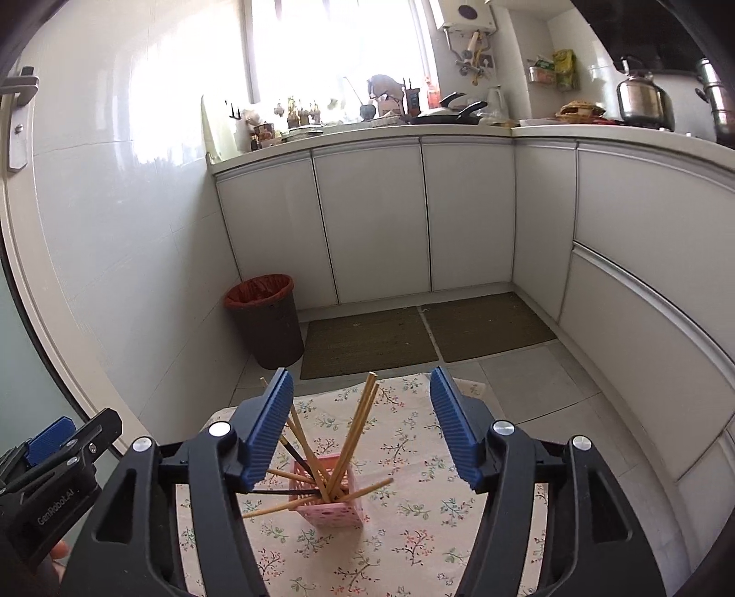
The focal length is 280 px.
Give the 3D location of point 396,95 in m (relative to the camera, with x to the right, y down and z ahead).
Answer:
(0.169, -1.023, 1.113)

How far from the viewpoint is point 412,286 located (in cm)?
120.3

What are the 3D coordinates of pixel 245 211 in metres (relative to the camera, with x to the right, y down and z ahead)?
(-0.459, -0.361, 1.004)

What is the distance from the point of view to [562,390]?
712 millimetres

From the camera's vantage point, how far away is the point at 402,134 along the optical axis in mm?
883

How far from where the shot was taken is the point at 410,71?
4.079ft

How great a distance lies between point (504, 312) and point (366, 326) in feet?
2.009

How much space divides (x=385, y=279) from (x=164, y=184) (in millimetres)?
905

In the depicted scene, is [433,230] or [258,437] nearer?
[258,437]

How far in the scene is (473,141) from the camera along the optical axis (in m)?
0.901

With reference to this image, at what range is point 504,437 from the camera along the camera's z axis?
72 millimetres

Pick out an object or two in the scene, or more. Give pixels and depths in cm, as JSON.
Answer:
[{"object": "chopsticks", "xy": [356, 432], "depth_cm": 29.1}, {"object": "holder", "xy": [330, 509], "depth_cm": 26.4}]

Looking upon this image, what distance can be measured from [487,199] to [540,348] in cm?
62.2

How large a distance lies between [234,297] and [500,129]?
4.000ft

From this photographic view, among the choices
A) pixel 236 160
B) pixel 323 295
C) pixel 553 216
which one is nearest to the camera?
pixel 553 216

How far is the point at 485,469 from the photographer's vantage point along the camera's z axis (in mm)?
66

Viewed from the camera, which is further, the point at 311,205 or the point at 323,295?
the point at 323,295

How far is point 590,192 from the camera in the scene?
1.863ft
